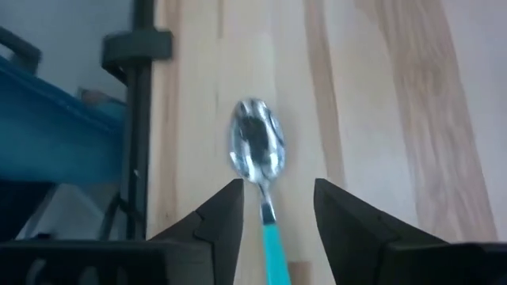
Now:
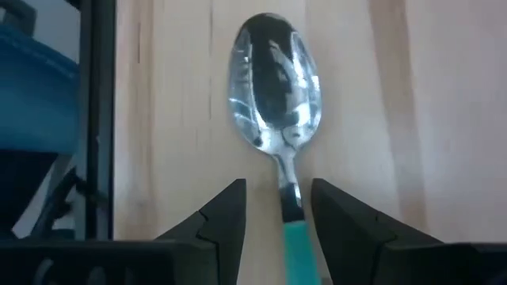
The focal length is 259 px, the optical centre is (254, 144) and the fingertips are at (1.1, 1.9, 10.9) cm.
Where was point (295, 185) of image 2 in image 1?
[270, 204]
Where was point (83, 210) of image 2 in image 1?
[125, 223]
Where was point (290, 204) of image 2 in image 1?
[267, 214]
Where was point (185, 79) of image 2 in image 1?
[199, 134]
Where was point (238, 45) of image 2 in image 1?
[235, 116]
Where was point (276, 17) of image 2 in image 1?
[258, 101]
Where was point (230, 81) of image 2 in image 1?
[228, 137]
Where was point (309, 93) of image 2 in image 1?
[277, 147]
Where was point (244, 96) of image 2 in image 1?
[238, 147]
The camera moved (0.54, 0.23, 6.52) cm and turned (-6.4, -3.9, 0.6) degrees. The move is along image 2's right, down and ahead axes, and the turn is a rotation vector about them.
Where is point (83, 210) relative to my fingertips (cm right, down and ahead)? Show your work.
Same point in image 1: (125, 223)
Lens distortion: small
Without the rotation = (125, 223) rotated by (6.4, 3.9, -0.6) degrees = (150, 192)
Disparity in x = 150 − 83 = 67 px
Pixels from centre = 150 − 254 = -104 px
Depth = (focal length × move right − pixels from centre × move ahead) / disparity = (259 × 0.54 − (-104) × 6.52) / 67 = (139.86 − (-678.08)) / 67 = 817.94 / 67 = 12.2 cm
Right of the camera = (x − centre x) × depth / focal length = (83 − 254) × 12.2 / 259 = -8.1 cm
Down from the camera = (y − centre y) × depth / focal length = (210 − 144) × 12.2 / 259 = 3.1 cm
From the fingertips = (right, down, depth) − fingertips = (-8.1, 3.1, 12.2) − (1.1, 1.9, 10.9) = (-9.2, 1.2, 1.3) cm
If I closed now, would that point be between the fingertips? no
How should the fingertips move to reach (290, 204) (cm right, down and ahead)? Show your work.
Same point in image 1: (267, 214)
Lens distortion: small
Without the rotation = (267, 214) rotated by (6.4, 3.9, -0.6) degrees = (285, 184)
Disparity in y = 184 − 204 = -20 px
Pixels from centre = 184 − 144 = 40 px
Depth = (focal length × move down − pixels from centre × move ahead) / disparity = (259 × 0.23 − 40 × 6.52) / (-20) = (59.57 − 260.8) / (-20) = -201.23 / (-20) = 10.1 cm
Right of the camera = (x − centre x) × depth / focal length = (290 − 254) × 10.1 / 259 = 1.4 cm
Down from the camera = (y − centre y) × depth / focal length = (204 − 144) × 10.1 / 259 = 2.3 cm
From the fingertips = (right, down, depth) − fingertips = (1.4, 2.3, 10.1) − (1.1, 1.9, 10.9) = (0.3, 0.4, -0.8) cm
If I closed now, would that point be between the fingertips? yes
